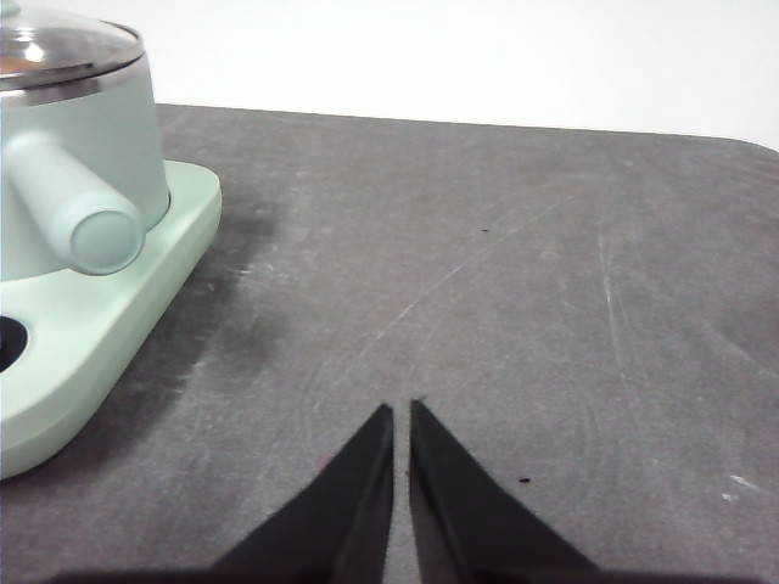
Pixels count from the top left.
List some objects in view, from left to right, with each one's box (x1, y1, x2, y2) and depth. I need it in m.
mint green toy stove: [0, 161, 222, 478]; 0.232 m
mint green pot: [0, 0, 169, 281]; 0.204 m

